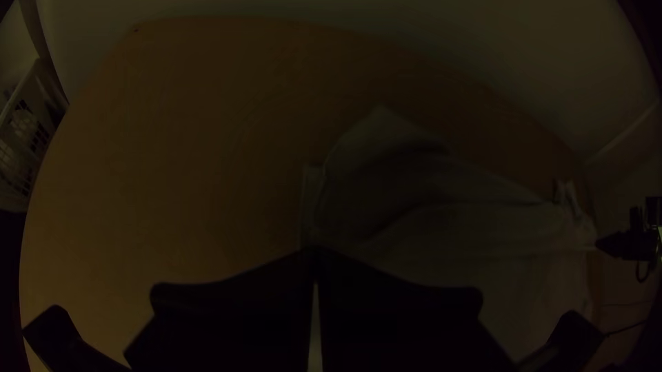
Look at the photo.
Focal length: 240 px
**Question:** Which object has the greater depth, pixel (430, 23) or pixel (197, 212)?
**Answer:** Pixel (430, 23).

**Question:** Work out how far pixel (487, 80) is from the camera's viewpoint.
**Answer:** Roughly 352 millimetres.

**Question:** In this picture, how far from the camera is pixel (478, 125)?
**Answer:** Roughly 268 millimetres.

**Question:** Would pixel (245, 37) be farther from the viewpoint than pixel (487, 305)?
**Answer:** Yes.

